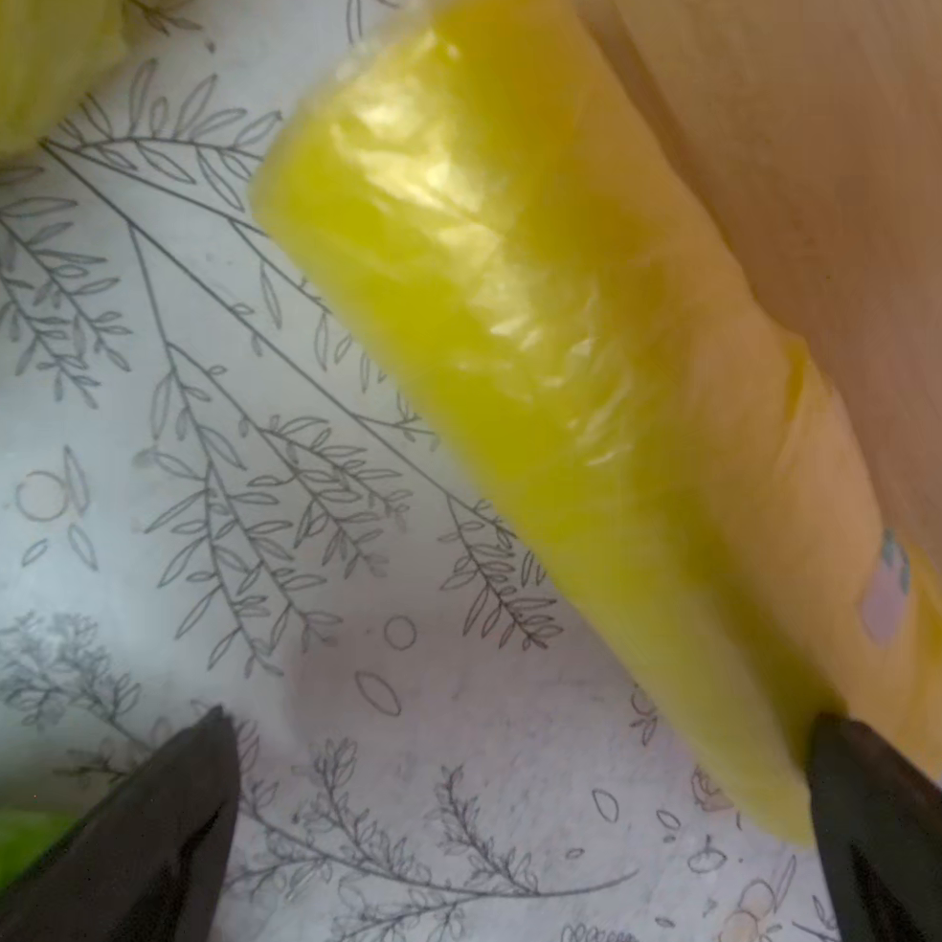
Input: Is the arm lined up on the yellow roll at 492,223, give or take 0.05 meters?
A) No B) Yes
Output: A
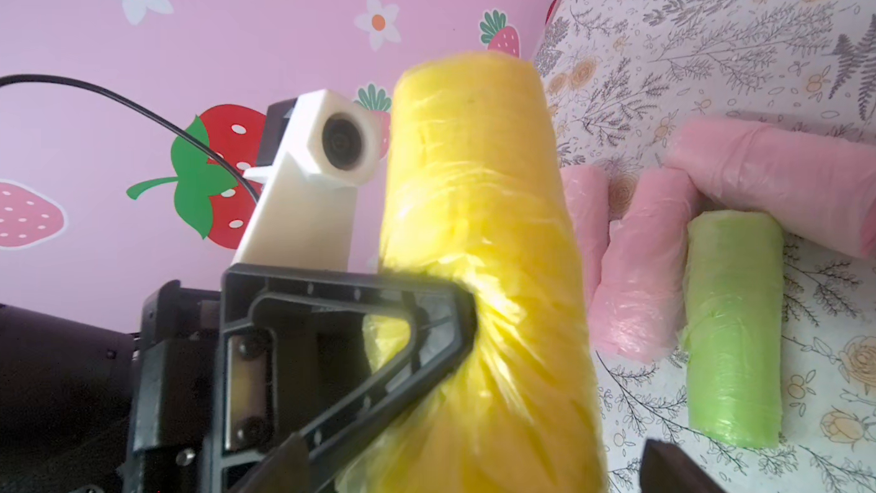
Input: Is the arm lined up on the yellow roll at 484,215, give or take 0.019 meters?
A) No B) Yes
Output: A
